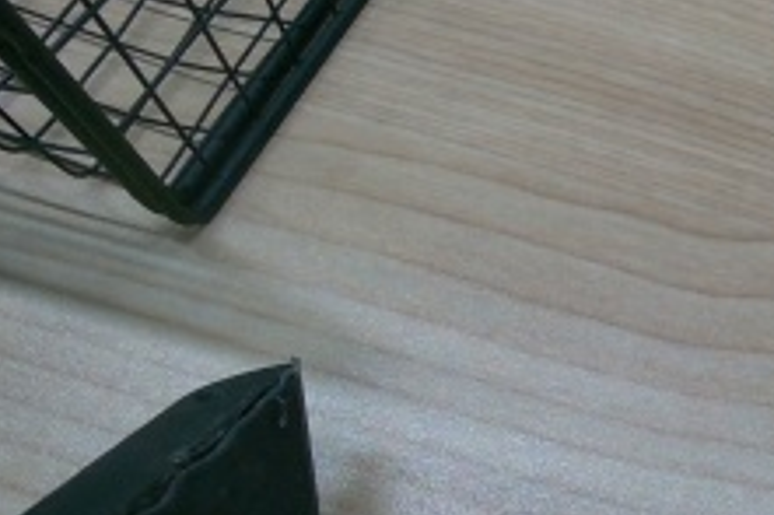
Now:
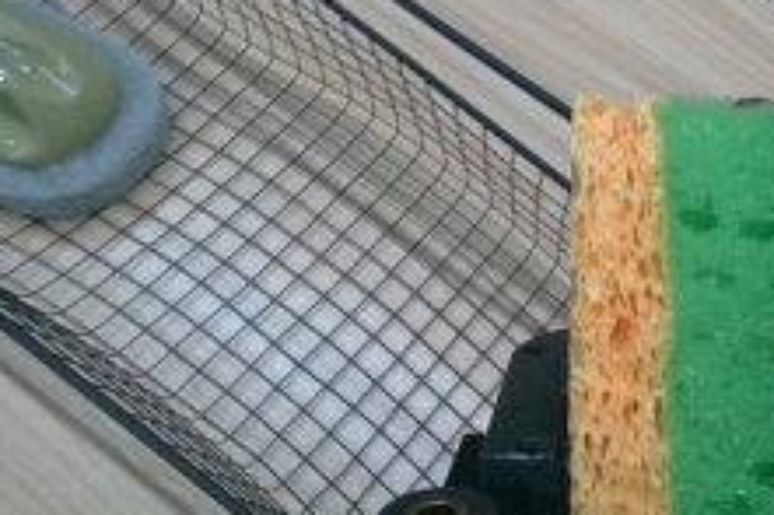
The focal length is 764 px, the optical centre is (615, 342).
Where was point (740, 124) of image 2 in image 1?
moved
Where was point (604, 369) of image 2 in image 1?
moved
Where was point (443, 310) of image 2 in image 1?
out of view
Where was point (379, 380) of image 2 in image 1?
out of view
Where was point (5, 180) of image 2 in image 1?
out of view
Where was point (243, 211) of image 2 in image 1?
out of view
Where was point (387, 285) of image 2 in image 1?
out of view
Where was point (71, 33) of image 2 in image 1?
out of view
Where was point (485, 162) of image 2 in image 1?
out of view
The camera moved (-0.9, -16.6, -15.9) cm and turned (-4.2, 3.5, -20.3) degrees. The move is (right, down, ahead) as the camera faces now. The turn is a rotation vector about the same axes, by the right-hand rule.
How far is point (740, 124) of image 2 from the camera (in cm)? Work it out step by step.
Same point in image 1: it moved, so can't triangulate
Depth by eye ≈ 7.2 cm
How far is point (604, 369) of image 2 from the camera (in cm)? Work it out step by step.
Same point in image 1: it moved, so can't triangulate
Depth by eye ≈ 6.7 cm
